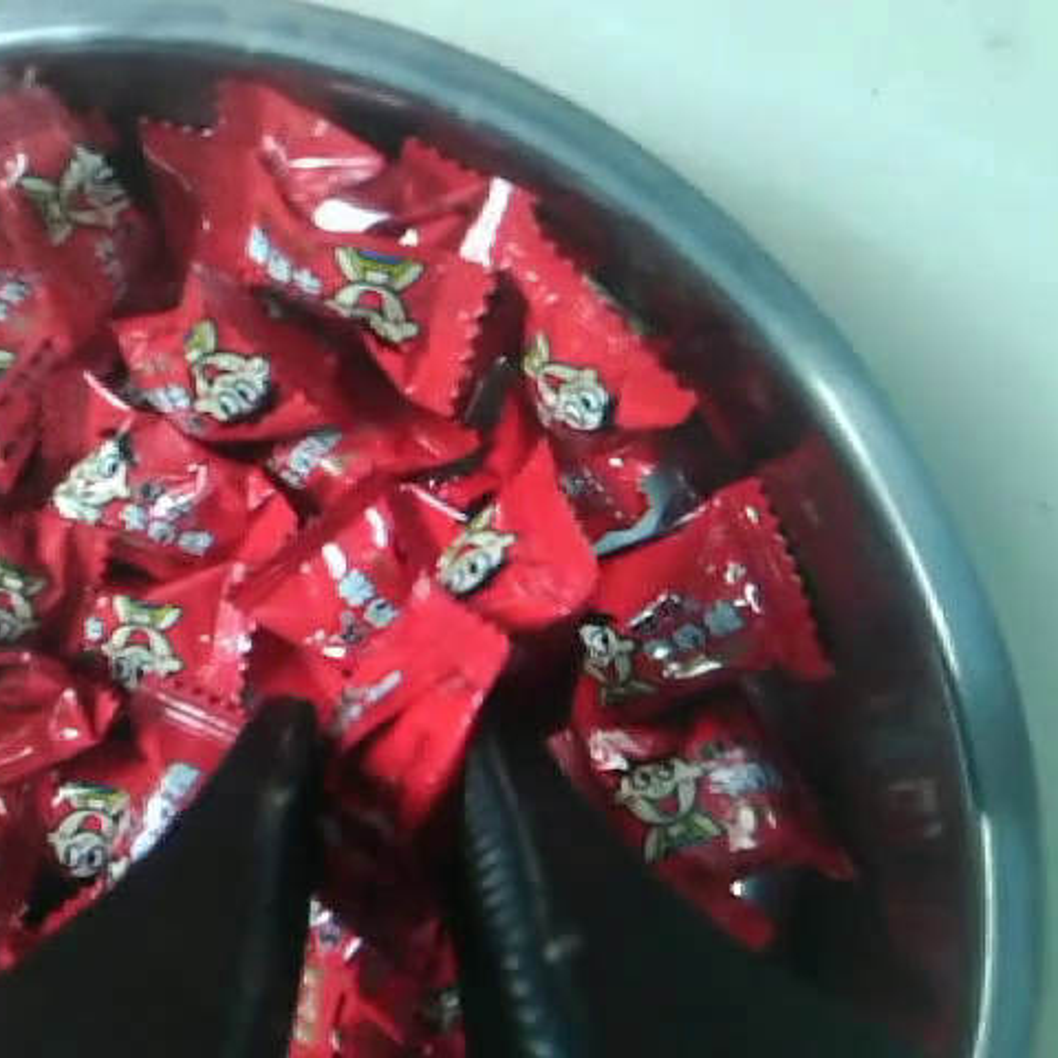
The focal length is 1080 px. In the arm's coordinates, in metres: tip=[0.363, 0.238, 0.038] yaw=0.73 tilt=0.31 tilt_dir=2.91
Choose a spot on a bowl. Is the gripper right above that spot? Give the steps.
Bowl: pixel (911, 743)
Going straight down, the gripper lands at: (385, 771)
Offset right in the picture ≈ 0.062 m
Offset up in the picture ≈ -0.002 m
Picture right, in the arm's axes = (cos(yaw), sin(yaw)) = (cos(0.73), sin(0.73)) = (0.745, 0.667)
Picture up, in the arm's axes = (-sin(yaw), cos(yaw)) = (-0.667, 0.745)
Move = offset right × picture right + offset up × picture up = 0.062 × (0.745, 0.667) + (-0.002) × (-0.667, 0.745) = (0.048, 0.040) m
Goal = tip + move = (0.363, 0.238) + (0.048, 0.040) = (0.411, 0.278) m
Distance to move = √(0.048² + 0.040²) = 0.062 m
Lined up (within 0.02 m)? 0.062 ≥ 0.02, so no
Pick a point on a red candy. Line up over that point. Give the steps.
Red candy: pixel (699, 607)
Going straight down, the gripper lands at: (385, 771)
Offset right in the picture ≈ 0.038 m
Offset up in the picture ≈ 0.012 m
Picture right, in the arm's axes = (cos(yaw), sin(yaw)) = (cos(0.73), sin(0.73)) = (0.745, 0.667)
Picture up, in the arm's axes = (-sin(yaw), cos(yaw)) = (-0.667, 0.745)
Move = offset right × picture right + offset up × picture up = 0.038 × (0.745, 0.667) + 0.012 × (-0.667, 0.745) = (0.020, 0.034) m
Goal = tip + move = (0.363, 0.238) + (0.020, 0.034) = (0.383, 0.272) m
Distance to move = √(0.020² + 0.034²) = 0.039 m
Lined up before the move (within 0.02 m)? 0.039 ≥ 0.02, so no
